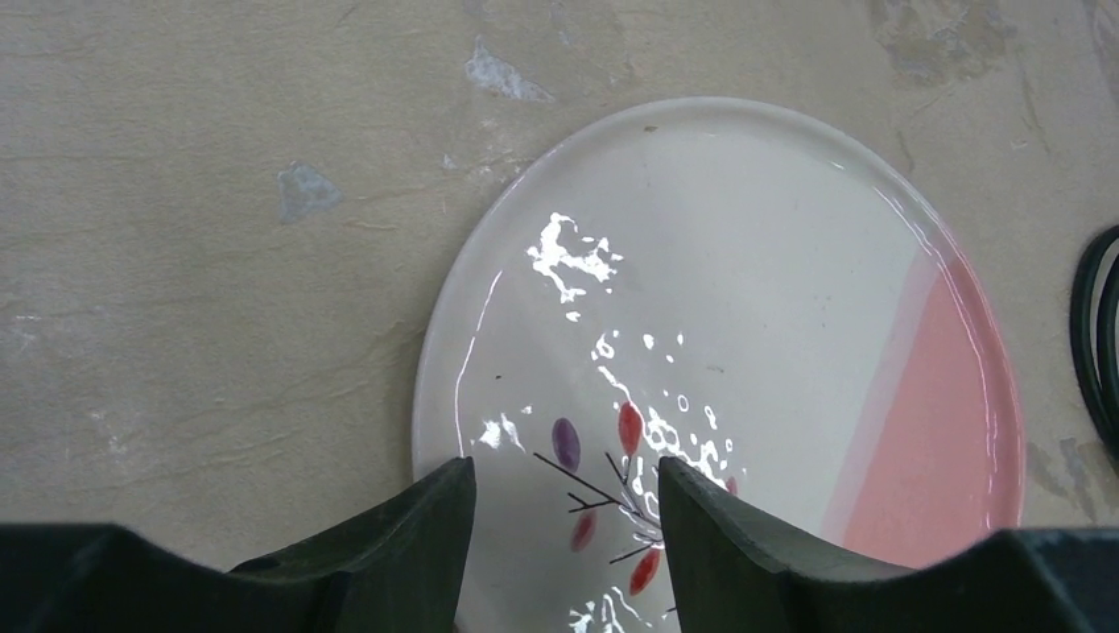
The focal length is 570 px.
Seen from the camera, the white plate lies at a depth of 19cm.
